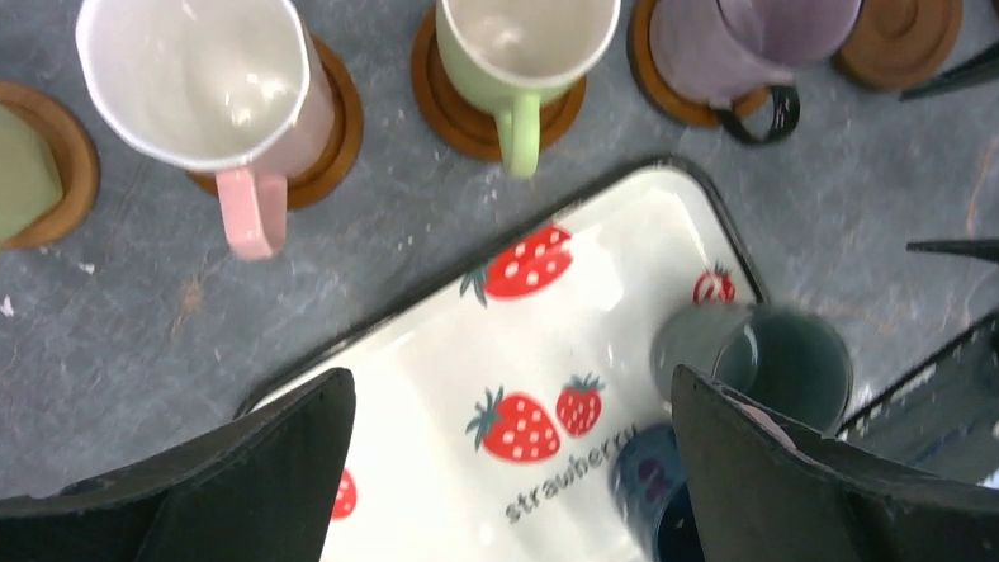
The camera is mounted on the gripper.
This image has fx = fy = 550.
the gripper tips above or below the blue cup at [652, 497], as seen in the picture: above
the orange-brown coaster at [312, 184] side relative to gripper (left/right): left
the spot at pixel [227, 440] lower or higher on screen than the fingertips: lower
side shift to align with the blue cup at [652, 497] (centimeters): right: 8.0
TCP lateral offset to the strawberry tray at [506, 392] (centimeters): left: 0.4
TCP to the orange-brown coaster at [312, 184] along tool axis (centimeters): 18.1
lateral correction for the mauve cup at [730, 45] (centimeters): right: 11.2
